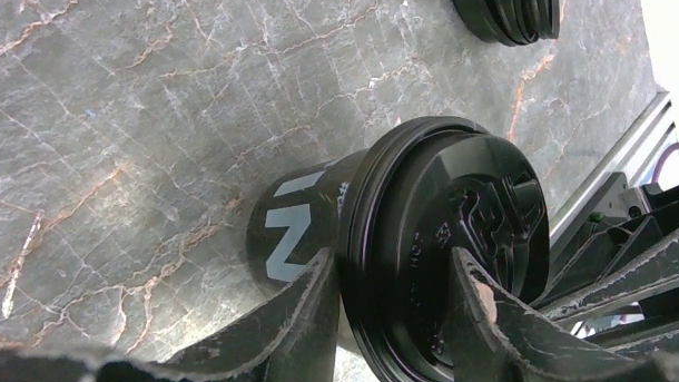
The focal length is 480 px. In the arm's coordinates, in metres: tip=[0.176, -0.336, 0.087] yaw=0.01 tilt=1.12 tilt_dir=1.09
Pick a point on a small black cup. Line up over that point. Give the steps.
Small black cup: pixel (292, 226)
Spot straight below the gripper: (393, 260)
Offset right in the image: about -0.011 m
Offset up in the image: about 0.010 m
Image right, in the arm's axes = (cos(yaw), sin(yaw)) = (cos(0.01), sin(0.01)) = (1.000, 0.010)
Image up, in the arm's axes = (-sin(yaw), cos(yaw)) = (-0.010, 1.000)
Move = offset right * image right + offset up * image up = -0.011 * (1.000, 0.010) + 0.010 * (-0.010, 1.000) = (-0.011, 0.010) m
Target = tip + move = (0.176, -0.336) + (-0.011, 0.010) = (0.165, -0.326) m
Distance to move = sqrt((-0.011)^2 + 0.010^2) = 0.015 m
Already lined up (within 0.02 m)? 0.015 < 0.02, so yes
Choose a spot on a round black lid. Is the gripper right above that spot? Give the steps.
Round black lid: pixel (443, 234)
Spot straight below the gripper: (393, 260)
Offset right in the image: about 0.006 m
Offset up in the image: about 0.008 m
Image right, in the arm's axes = (cos(yaw), sin(yaw)) = (cos(0.01), sin(0.01)) = (1.000, 0.010)
Image up, in the arm's axes = (-sin(yaw), cos(yaw)) = (-0.010, 1.000)
Move = offset right * image right + offset up * image up = 0.006 * (1.000, 0.010) + 0.008 * (-0.010, 1.000) = (0.006, 0.008) m
Target = tip + move = (0.176, -0.336) + (0.006, 0.008) = (0.182, -0.328) m
Distance to move = sqrt(0.006^2 + 0.008^2) = 0.010 m
Lined up (within 0.02 m)? 0.010 < 0.02, so yes
